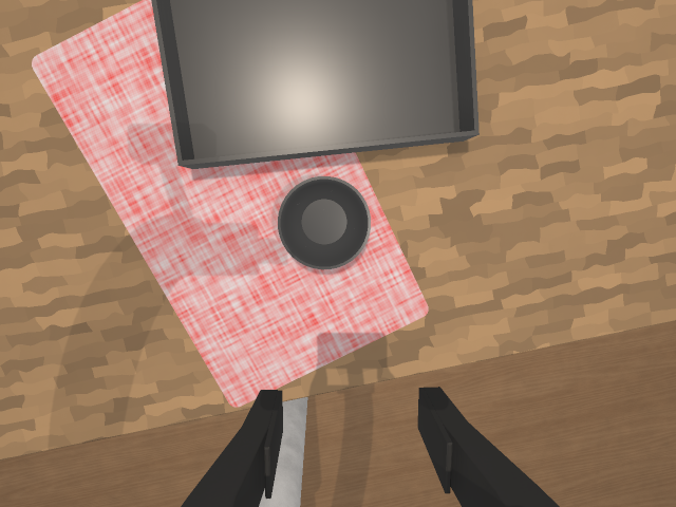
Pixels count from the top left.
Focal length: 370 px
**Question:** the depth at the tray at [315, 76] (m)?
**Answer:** 0.400 m

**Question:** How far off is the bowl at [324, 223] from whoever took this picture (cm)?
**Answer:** 42.1 cm

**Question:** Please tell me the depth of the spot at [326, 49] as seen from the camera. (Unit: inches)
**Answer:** 15.6 in

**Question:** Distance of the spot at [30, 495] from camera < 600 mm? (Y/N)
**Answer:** N

